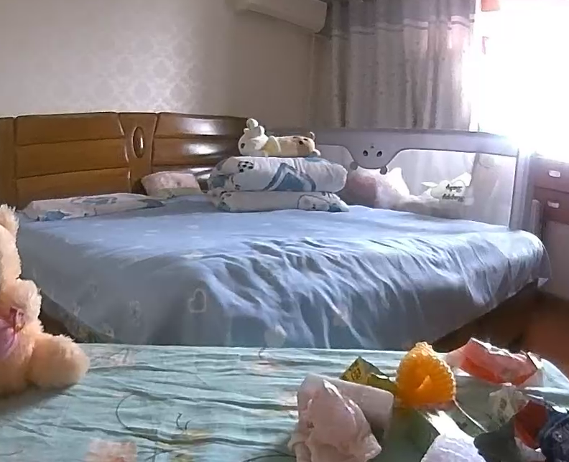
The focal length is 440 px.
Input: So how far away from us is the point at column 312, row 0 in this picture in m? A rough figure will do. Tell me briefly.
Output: Depth: 3.3 m.
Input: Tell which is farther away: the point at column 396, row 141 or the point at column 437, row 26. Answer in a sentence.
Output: My answer is the point at column 437, row 26.
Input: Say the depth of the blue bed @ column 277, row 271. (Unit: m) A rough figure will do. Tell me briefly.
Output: Somewhere near 0.7 m.
